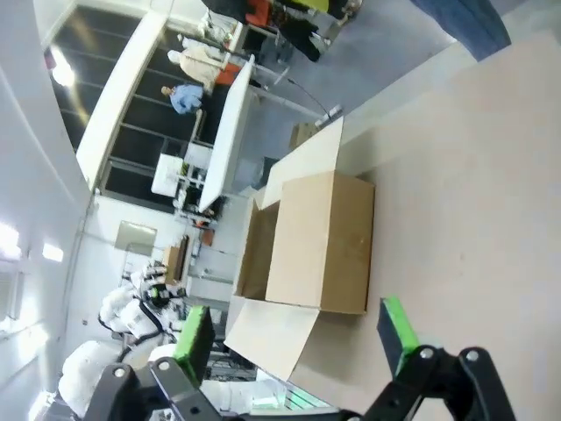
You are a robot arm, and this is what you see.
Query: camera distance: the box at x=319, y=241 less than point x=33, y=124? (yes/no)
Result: yes
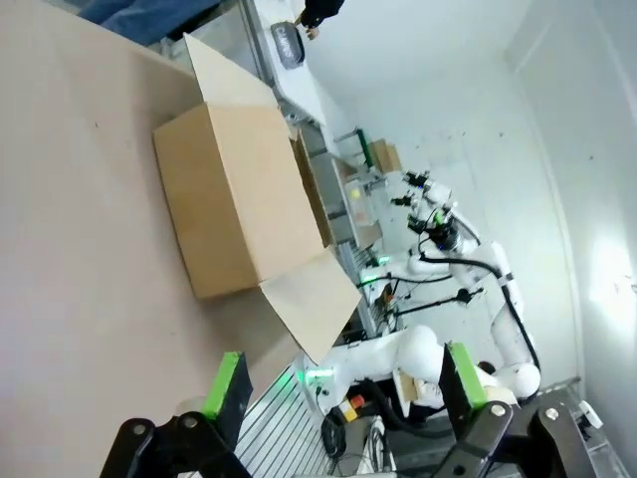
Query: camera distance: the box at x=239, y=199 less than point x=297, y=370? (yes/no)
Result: yes
